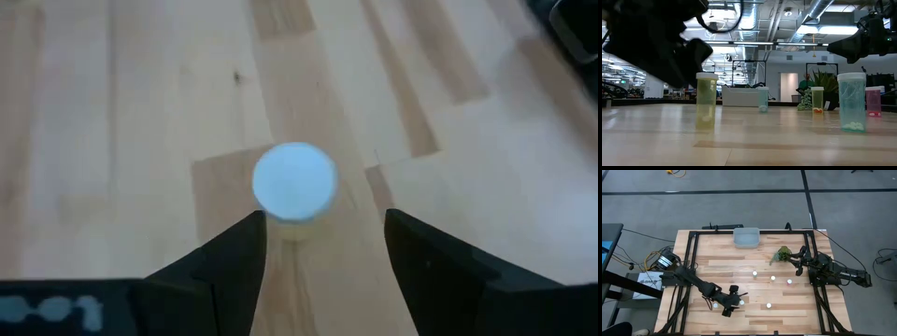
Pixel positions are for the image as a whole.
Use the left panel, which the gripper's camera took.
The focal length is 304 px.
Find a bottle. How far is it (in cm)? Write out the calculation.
Position in the image: (295, 182)
Edge pixels: (252, 182), (338, 182)
Span in pixels = 338 − 252 = 86 px
Real span ≈ 2.7 cm
Distance = focal length × real span / span in pixels = 304 × 2.7 / 86 = 9.5 cm
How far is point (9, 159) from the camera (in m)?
0.169
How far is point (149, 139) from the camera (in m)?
0.171
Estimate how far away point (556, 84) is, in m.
0.179
